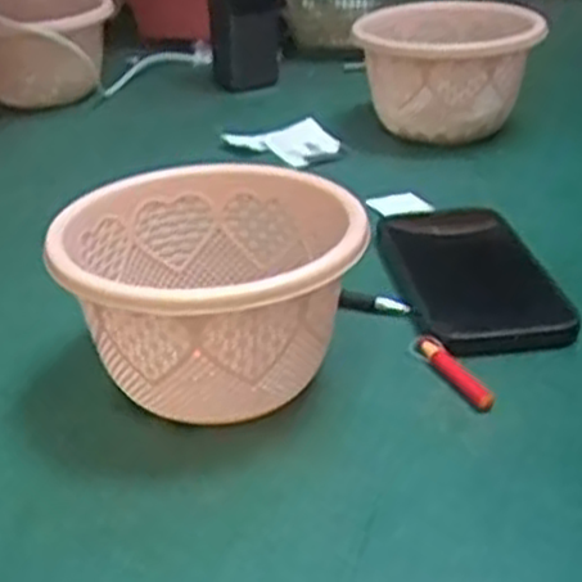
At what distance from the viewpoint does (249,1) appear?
834 mm

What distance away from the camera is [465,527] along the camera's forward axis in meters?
0.387

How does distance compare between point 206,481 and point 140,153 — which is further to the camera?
point 140,153

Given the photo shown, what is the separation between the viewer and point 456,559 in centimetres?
37.4

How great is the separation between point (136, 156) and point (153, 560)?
436 millimetres

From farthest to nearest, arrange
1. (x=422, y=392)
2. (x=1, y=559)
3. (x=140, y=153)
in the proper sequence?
(x=140, y=153), (x=422, y=392), (x=1, y=559)

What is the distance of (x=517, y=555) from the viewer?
0.376 m

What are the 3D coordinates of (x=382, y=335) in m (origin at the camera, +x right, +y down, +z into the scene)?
(0.048, 0.024, 0.511)

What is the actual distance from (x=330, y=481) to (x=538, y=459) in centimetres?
9.3

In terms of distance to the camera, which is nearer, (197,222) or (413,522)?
(413,522)

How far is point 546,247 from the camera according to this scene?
22.29 inches

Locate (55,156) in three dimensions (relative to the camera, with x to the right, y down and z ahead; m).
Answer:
(-0.190, -0.109, 0.759)

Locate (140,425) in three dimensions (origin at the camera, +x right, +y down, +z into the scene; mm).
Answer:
(-70, 63, 442)

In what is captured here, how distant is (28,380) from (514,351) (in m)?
0.251

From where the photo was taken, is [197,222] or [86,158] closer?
[197,222]

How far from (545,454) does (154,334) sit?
179 mm

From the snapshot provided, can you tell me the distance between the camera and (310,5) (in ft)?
3.074

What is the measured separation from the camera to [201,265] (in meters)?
0.516

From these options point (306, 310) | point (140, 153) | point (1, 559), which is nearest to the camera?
point (1, 559)

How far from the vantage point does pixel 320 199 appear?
18.81 inches

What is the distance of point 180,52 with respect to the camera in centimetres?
100.9

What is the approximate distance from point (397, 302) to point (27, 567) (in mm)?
246

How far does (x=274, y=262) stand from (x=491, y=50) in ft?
0.878
